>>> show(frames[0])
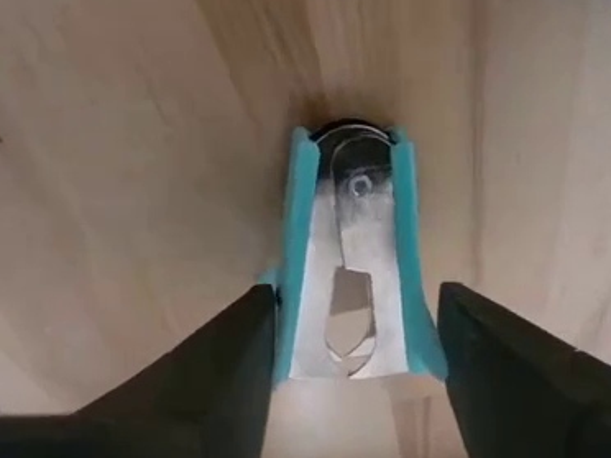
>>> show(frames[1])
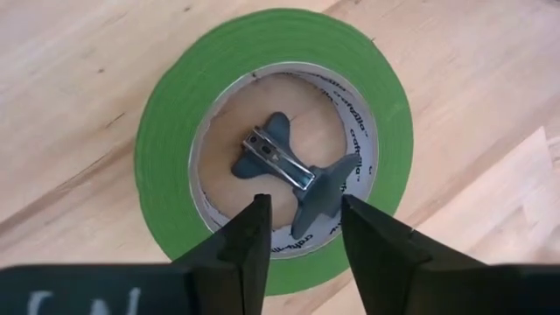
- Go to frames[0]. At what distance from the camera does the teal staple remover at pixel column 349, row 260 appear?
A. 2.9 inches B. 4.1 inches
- B.
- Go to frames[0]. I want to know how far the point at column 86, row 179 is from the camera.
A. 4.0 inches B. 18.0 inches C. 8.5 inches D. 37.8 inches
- A.
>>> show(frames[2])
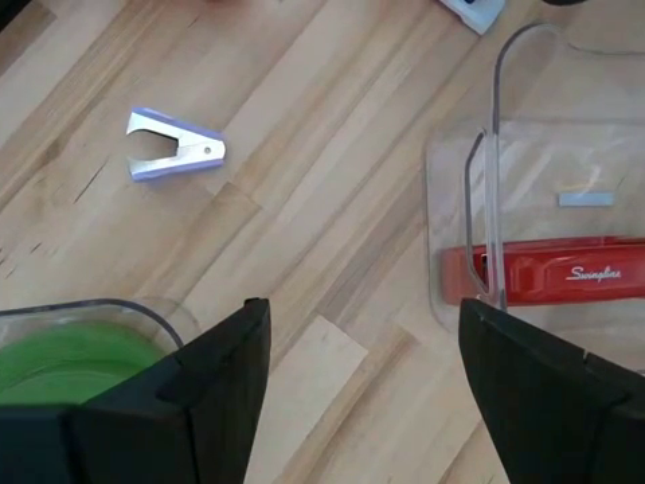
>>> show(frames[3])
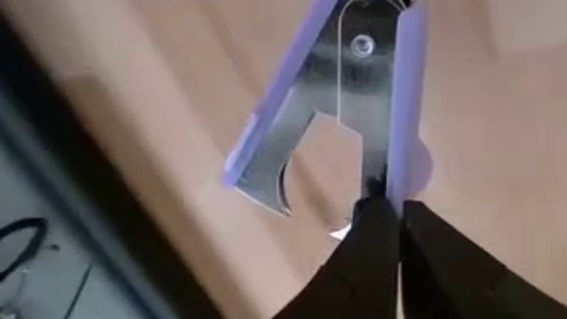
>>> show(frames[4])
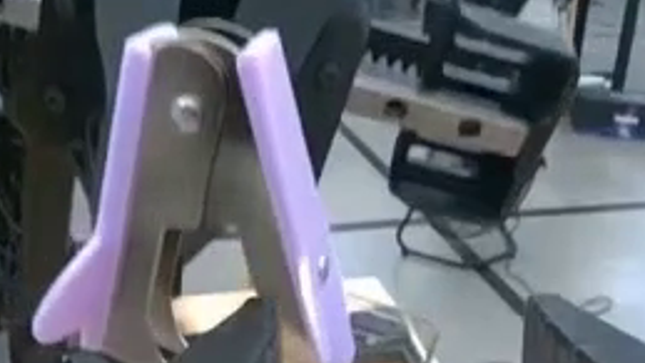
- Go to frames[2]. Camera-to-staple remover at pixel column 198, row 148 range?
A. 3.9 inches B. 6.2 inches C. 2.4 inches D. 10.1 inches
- D.
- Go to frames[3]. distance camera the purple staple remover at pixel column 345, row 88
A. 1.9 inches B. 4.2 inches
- B.
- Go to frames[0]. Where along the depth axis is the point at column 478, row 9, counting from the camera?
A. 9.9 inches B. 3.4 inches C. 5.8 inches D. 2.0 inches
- B.
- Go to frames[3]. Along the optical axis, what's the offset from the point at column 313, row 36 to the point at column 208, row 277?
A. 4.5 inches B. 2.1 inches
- A.
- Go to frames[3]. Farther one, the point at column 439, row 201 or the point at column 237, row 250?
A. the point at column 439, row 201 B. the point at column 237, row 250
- B.
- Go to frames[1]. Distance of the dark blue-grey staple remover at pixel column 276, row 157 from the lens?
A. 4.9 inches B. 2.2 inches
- A.
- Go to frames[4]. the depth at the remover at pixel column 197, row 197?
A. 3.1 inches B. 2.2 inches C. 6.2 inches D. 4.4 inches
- D.
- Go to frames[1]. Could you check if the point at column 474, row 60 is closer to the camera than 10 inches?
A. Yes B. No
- A.
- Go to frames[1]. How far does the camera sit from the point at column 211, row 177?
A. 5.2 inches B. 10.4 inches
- A.
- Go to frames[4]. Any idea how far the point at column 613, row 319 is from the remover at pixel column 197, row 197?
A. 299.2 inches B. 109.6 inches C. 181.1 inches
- B.
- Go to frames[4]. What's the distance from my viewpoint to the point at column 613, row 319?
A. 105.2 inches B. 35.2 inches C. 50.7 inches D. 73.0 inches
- A.
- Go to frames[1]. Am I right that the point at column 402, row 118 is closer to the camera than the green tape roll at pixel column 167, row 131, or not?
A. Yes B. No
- B.
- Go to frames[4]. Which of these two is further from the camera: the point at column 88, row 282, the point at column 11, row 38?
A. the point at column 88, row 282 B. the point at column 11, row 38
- B.
